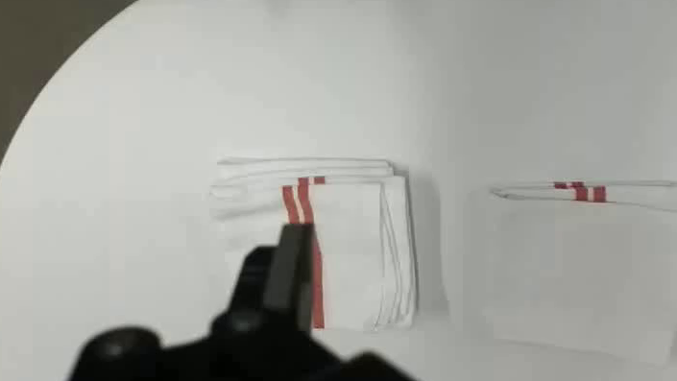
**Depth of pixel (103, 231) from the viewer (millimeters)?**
approximately 716 mm

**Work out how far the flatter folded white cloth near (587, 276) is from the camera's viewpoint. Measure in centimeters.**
approximately 60 cm

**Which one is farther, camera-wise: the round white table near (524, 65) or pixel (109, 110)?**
pixel (109, 110)

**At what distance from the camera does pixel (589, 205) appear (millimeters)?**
approximately 574 mm

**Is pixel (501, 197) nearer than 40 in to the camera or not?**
yes

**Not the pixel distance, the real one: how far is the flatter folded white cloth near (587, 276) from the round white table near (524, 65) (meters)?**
approximately 0.19 m

